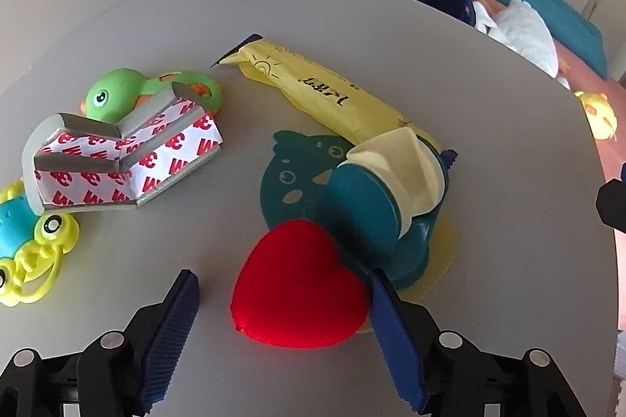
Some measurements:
**Question:** To drag the blue-and-yellow toy at pixel (19,245) away from the centre of the photo, which way should it be pulled, left or right?
(1) left
(2) right
**Answer:** 1

**Question:** Cropping away the lower part of the picture bit by bit, which of the green toy at pixel (112,98) or the blue-and-yellow toy at pixel (19,245) is the last to remain?
(1) the blue-and-yellow toy
(2) the green toy
**Answer:** 2

**Question:** If you cropped rows off the bottom of the photo one at a time, which of the blue-and-yellow toy at pixel (19,245) or the green toy at pixel (112,98) would disappear first?
(1) the blue-and-yellow toy
(2) the green toy
**Answer:** 1

